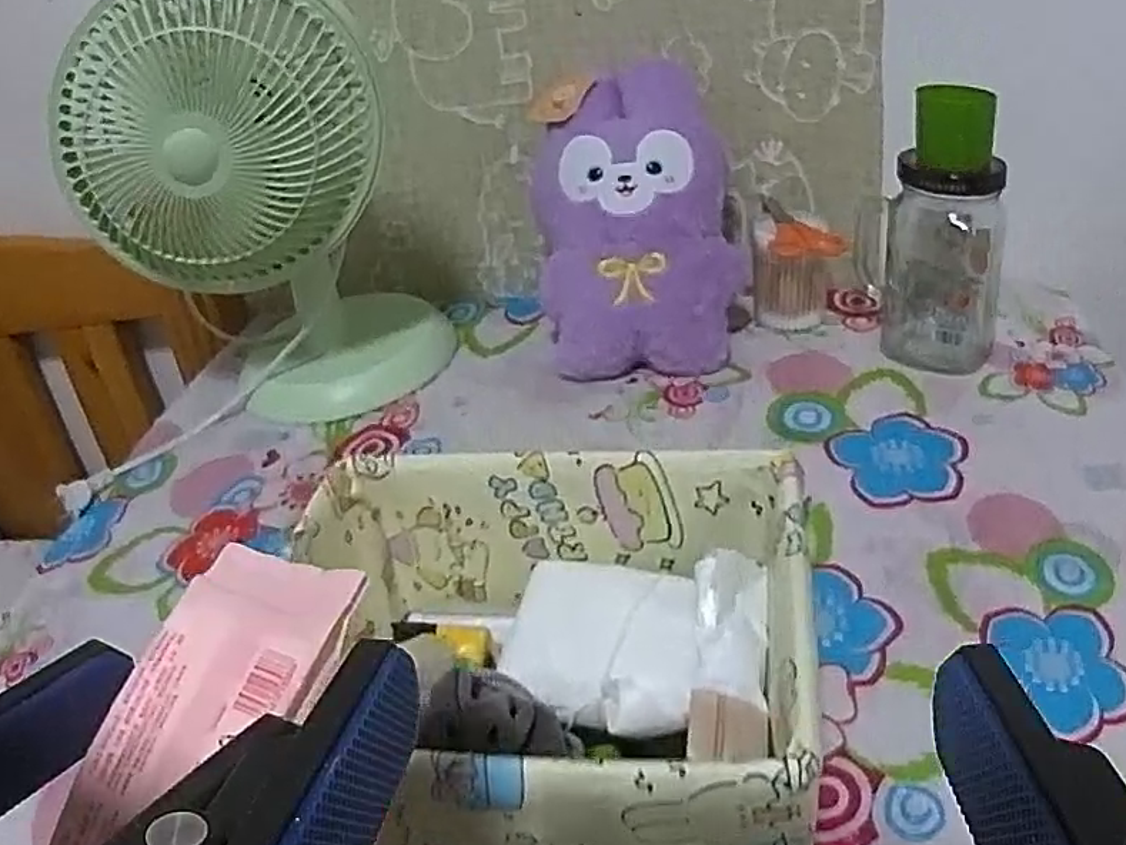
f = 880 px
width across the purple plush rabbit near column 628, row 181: 12.1 cm.
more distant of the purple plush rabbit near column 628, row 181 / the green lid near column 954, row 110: The purple plush rabbit.
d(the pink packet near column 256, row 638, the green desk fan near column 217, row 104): 39.0 cm.
